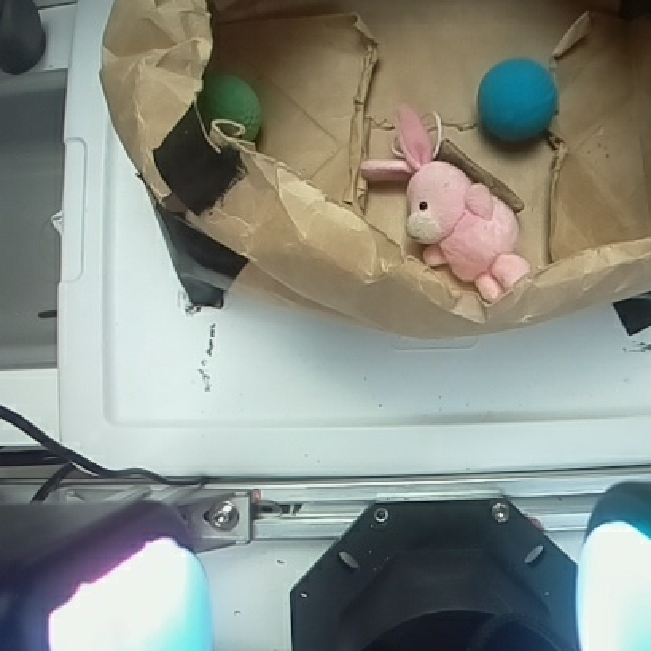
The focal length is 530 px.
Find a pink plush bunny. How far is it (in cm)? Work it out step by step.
Position in the image: (454, 212)
Opposite edges: (414, 238), (472, 182)
Span in the image = √((472 - 414)² + (238 - 182)²) = 81 px
Real span ≈ 3.9 cm
Distance = focal length × real span / span in the image = 530 × 3.9 / 81 = 25.5 cm
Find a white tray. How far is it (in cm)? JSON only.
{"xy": [448, 371], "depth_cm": 28.0}
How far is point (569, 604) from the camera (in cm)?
24.8
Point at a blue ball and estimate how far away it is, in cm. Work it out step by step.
Position in the image: (518, 99)
Opposite edges: (518, 58), (518, 142)
Span in the image = 142 - 58 = 84 px
Real span ≈ 4.2 cm
Distance = focal length × real span / span in the image = 530 × 4.2 / 84 = 26.5 cm
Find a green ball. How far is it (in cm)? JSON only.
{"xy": [228, 105], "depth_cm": 25.5}
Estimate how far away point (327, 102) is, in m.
0.285
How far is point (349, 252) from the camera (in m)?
0.159
